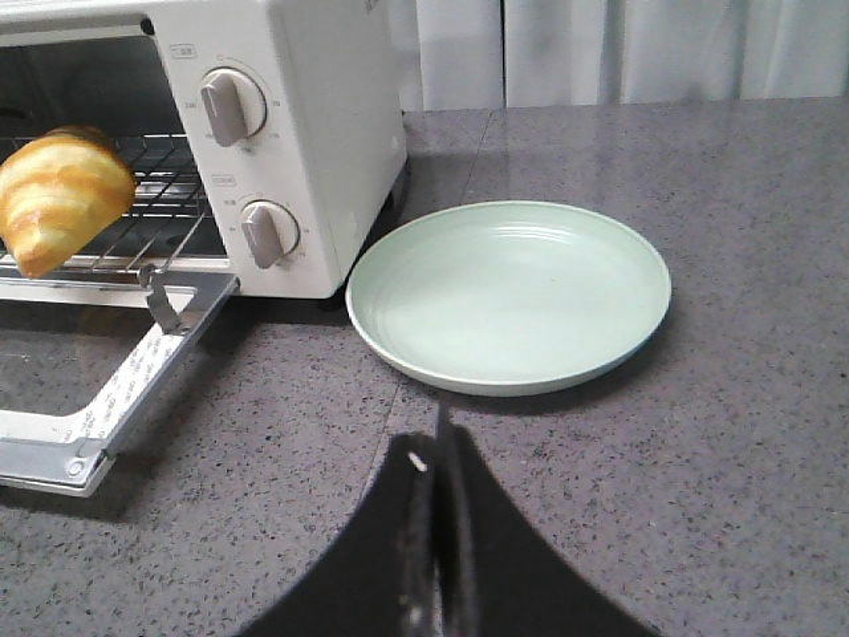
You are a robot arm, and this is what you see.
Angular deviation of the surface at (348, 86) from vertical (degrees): 0
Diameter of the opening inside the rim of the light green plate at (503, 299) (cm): 18.8
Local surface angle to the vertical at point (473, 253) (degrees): 78
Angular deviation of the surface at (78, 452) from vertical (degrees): 82
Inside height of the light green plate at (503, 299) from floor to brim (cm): 2.4
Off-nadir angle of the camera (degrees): 53
